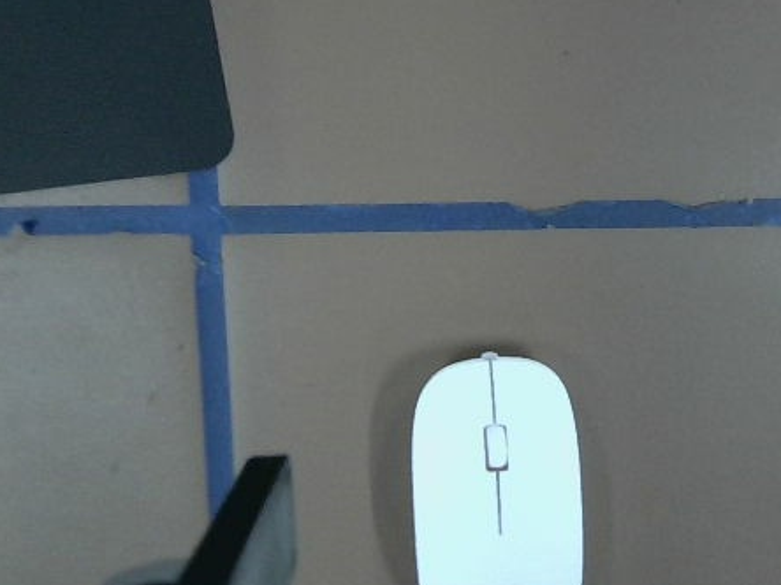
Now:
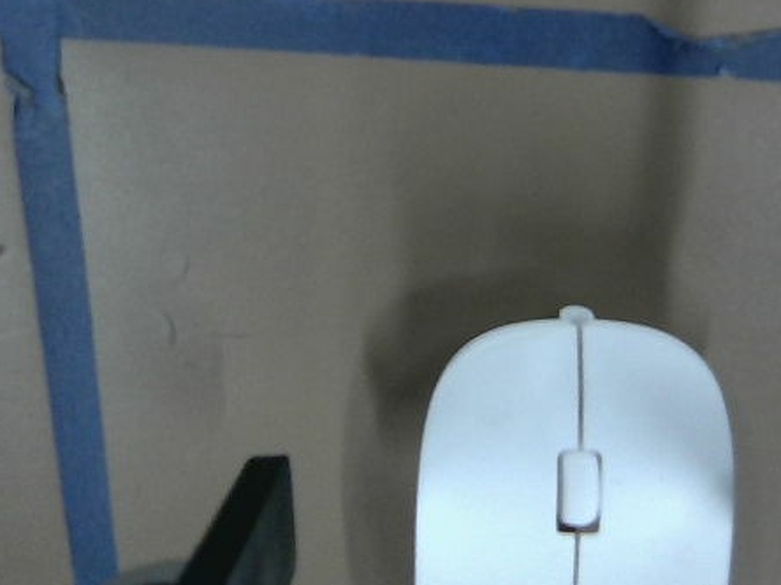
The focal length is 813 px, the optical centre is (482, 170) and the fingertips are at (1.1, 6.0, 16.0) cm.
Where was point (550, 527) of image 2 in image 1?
[482, 469]
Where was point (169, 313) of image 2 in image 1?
[272, 377]
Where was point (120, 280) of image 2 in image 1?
[247, 359]
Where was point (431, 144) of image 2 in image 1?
[409, 274]
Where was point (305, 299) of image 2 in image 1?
[347, 361]
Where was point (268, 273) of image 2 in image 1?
[327, 349]
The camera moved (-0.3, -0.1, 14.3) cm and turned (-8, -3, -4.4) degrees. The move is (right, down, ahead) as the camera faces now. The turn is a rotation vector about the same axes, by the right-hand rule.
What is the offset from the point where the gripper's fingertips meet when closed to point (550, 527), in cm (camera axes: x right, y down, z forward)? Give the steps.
In image 1: (482, 469)
Lens distortion: small
Corrected for the turn = (482, 469) rotated by (8, 3, 4.4) degrees = (506, 347)
Parallax in y = 347 - 527 = -180 px
Pixels from centre = 347 - 170 = 177 px
Depth = (focal length * move down - pixels from centre * move ahead) / parallax = (813 * (-0.1) - 177 * 14.3) / (-180) = (-81.3 - 2531.1) / (-180) = -2612.4 / (-180) = 14.5 cm
Right of the camera = (x - centre x) * depth / focal length = (550 - 482) * 14.5 / 813 = 1.2 cm
Down from the camera = (y - centre y) * depth / focal length = (527 - 170) * 14.5 / 813 = 6.4 cm
From the fingertips = (right, down, depth) - fingertips = (1.2, 6.4, 14.5) - (1.1, 6.0, 16.0) = (0.1, 0.4, -1.5) cm
Between the fingers? yes
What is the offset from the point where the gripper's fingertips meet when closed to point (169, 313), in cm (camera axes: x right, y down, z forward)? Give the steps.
In image 1: (272, 377)
Lens distortion: small
Corrected for the turn = (272, 377) rotated by (8, 3, 4.4) degrees = (311, 243)
Parallax in x = 311 - 169 = 142 px
Pixels from centre = 311 - 482 = -171 px
Depth = (focal length * move right - pixels from centre * move ahead) / parallax = (813 * (-0.3) - (-171) * 14.3) / 142 = (-243.9 - (-2445.3)) / 142 = 2201.4 / 142 = 15.5 cm
Right of the camera = (x - centre x) * depth / focal length = (169 - 482) * 15.5 / 813 = -6.0 cm
Down from the camera = (y - centre y) * depth / focal length = (313 - 170) * 15.5 / 813 = 2.7 cm
From the fingertips = (right, down, depth) - fingertips = (-6.0, 2.7, 15.5) - (1.1, 6.0, 16.0) = (-7.1, -3.3, -0.5) cm
Between the fingers? no
